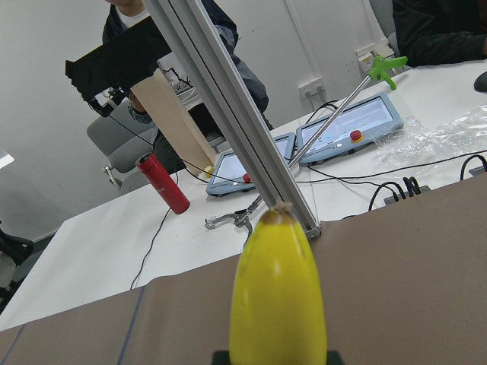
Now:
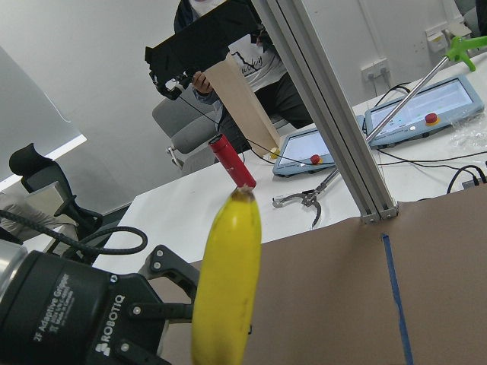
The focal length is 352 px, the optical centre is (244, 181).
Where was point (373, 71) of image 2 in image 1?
[310, 89]
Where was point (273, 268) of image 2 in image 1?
[197, 298]
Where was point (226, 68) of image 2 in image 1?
[154, 85]
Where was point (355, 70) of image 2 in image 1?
[293, 88]
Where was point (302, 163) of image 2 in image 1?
[235, 182]
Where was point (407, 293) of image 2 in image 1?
[328, 319]
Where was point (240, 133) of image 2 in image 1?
[173, 152]
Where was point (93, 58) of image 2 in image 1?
[20, 72]
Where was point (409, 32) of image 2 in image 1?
[340, 52]
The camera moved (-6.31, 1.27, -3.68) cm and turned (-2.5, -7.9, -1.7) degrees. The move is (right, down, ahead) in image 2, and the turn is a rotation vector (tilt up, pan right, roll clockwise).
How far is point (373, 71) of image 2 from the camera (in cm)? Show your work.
Match in image 1: (310, 89)
Lens distortion: small
With the camera's turn undone = (310, 89) rotated by (2.5, 7.9, 1.7) degrees = (366, 71)
Shift in x = 366 − 373 = -7 px, too small to triangulate
Depth ≈ 240.6 cm
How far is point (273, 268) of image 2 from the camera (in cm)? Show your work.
Match in image 1: (197, 298)
Lens distortion: small
With the camera's turn undone = (197, 298) rotated by (2.5, 7.9, 1.7) degrees = (243, 279)
Shift in x = 243 − 273 = -30 px
Pixels from centre = 243 − 244 = -1 px
Depth = (focal length × move right − pixels from centre × move ahead) / shift = (352 × (-6.31) − (-1) × (-3.68)) / (-30) = (-2221.12 − 3.68) / (-30) = -2224.8 / (-30) = 74.2 cm
